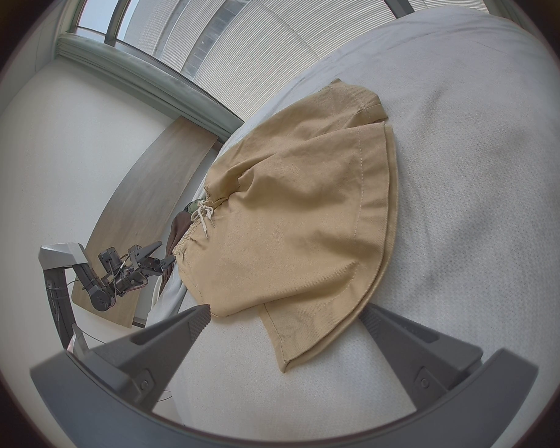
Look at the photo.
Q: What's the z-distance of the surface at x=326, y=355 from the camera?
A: 80 millimeters.
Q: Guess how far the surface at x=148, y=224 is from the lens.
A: 782 millimeters.
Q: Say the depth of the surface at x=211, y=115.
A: 1037 millimeters.
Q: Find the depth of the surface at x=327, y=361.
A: 77 millimeters.
